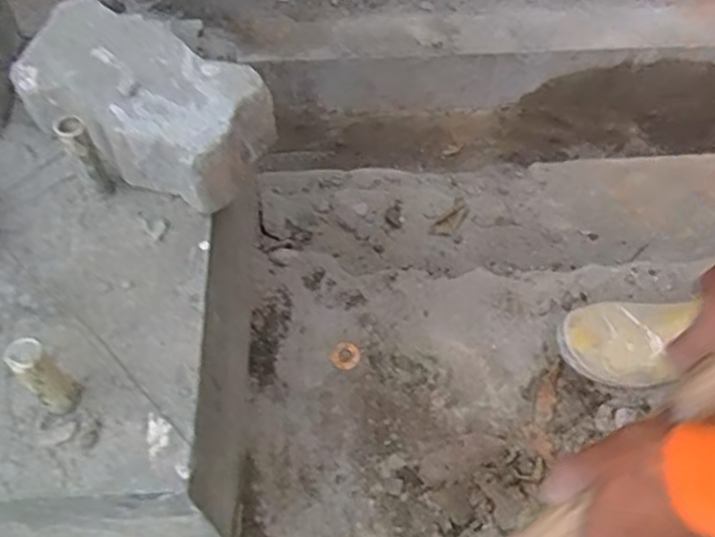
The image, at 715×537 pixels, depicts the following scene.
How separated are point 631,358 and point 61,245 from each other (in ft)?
1.872

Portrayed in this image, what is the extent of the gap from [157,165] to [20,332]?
17.1 cm

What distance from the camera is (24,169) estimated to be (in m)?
0.660

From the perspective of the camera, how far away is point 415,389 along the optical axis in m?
0.796

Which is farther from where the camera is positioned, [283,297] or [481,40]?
[481,40]

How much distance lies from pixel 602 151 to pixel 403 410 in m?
0.776

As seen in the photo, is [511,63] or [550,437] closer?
[550,437]

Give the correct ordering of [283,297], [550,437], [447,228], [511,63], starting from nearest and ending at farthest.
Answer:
[550,437]
[283,297]
[447,228]
[511,63]

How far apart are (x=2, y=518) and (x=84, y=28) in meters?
0.411

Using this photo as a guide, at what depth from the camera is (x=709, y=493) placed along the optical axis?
1.175 ft

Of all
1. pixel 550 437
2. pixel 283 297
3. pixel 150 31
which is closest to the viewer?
pixel 150 31

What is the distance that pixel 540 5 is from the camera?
49.64 inches

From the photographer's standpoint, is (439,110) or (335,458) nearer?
(335,458)

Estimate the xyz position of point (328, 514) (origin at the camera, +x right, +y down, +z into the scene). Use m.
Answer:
(-0.029, 0.247, 0.730)

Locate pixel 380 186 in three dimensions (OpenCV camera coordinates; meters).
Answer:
(0.036, -0.125, 1.077)

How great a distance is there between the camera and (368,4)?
49.75 inches

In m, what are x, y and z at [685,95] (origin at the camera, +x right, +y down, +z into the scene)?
(0.615, -0.324, 1.305)

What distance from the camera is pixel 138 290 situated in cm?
59.3

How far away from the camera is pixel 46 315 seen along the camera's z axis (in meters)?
0.583

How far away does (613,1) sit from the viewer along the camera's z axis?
1258 mm

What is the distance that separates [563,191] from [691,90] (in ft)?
1.476

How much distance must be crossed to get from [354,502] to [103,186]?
39.3 centimetres

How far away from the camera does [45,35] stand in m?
0.643
